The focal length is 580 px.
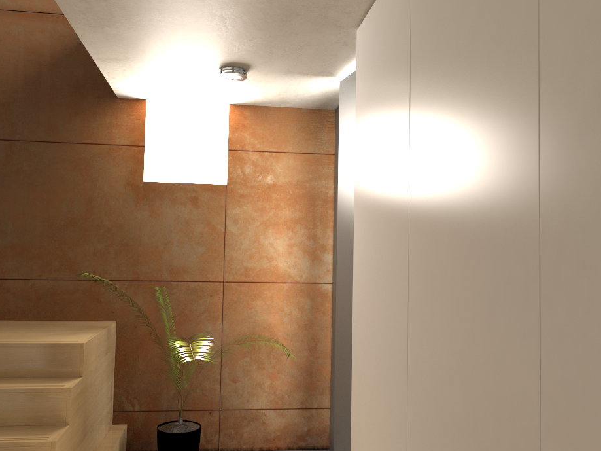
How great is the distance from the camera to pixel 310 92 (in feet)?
12.9

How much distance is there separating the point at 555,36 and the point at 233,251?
3.33 meters

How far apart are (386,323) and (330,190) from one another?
2.28 metres

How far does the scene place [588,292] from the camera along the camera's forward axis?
39.5 inches

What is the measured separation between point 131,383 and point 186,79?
2.14 metres

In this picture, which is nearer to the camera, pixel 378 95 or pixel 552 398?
pixel 552 398

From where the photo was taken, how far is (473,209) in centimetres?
147

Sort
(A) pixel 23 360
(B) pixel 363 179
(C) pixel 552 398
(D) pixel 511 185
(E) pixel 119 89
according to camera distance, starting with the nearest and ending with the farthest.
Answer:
1. (C) pixel 552 398
2. (D) pixel 511 185
3. (B) pixel 363 179
4. (A) pixel 23 360
5. (E) pixel 119 89

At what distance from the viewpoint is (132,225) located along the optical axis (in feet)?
13.6

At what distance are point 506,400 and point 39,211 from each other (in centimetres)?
364

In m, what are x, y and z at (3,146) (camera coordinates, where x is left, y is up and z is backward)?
(2.09, 0.56, -4.06)

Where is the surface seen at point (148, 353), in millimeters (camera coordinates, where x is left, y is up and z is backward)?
(1080, -907, -4133)

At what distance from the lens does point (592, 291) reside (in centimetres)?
99

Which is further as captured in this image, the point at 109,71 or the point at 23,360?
the point at 109,71

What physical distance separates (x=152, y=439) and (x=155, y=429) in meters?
0.07

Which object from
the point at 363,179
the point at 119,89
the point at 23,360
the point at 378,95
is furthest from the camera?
the point at 119,89

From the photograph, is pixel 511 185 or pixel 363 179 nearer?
pixel 511 185

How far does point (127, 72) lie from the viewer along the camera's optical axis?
3582 mm

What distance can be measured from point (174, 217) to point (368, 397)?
90.0 inches

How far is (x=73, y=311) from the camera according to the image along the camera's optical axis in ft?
13.4

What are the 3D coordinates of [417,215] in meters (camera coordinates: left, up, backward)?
(-0.38, 0.03, -1.87)

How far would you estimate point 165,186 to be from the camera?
4.20 meters

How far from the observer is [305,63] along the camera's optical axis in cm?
334
